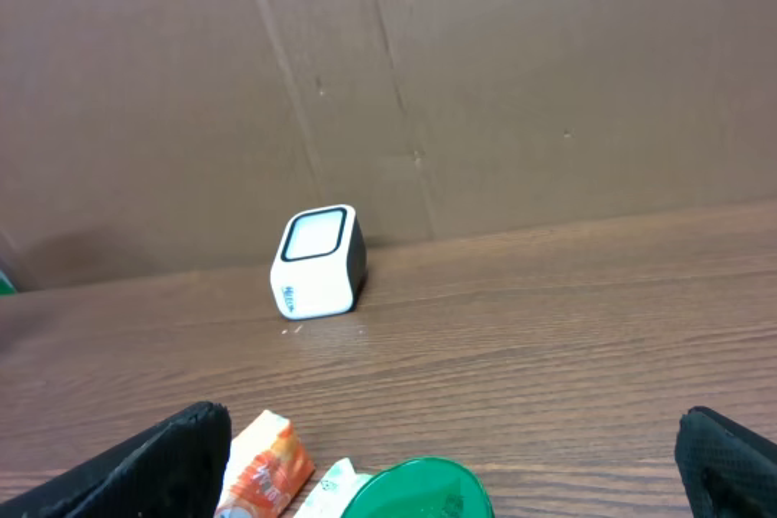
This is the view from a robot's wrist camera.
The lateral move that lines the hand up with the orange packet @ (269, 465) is 11.7 cm to the left.
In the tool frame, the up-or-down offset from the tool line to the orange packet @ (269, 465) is 16.7 cm down.
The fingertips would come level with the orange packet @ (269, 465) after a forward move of 13.7 cm.
